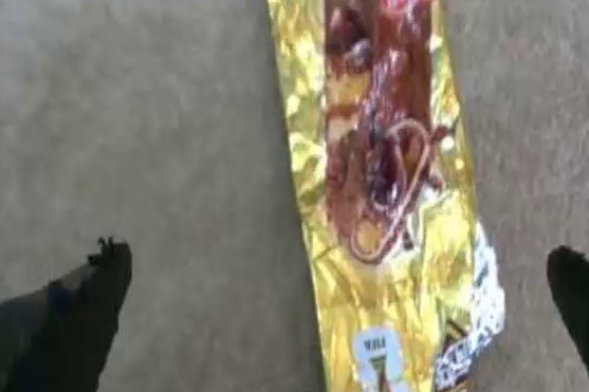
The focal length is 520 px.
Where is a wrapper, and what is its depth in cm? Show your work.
Pixel: (404, 268)
Endpoints: (297, 201), (473, 175)
Size in pixels = √((473 − 297)² + (201 − 175)²) = 178 px
Actual size ≈ 7.2 cm
Distance = focal length × actual size / size in pixels = 520 × 7.2 / 178 = 21.0 cm
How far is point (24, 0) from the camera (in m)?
0.210
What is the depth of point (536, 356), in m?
0.228
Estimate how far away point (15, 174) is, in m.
0.200
